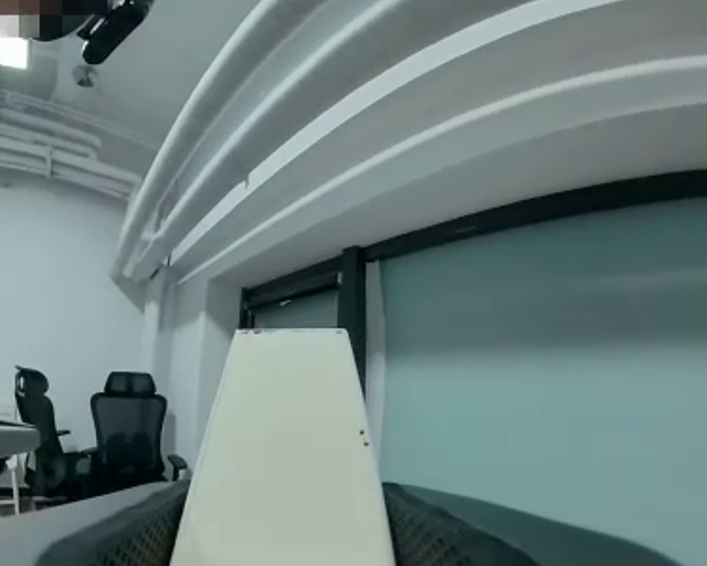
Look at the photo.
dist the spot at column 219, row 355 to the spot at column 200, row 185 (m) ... 1.0
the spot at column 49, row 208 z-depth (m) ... 1.6
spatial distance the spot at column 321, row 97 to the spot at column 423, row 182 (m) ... 0.4
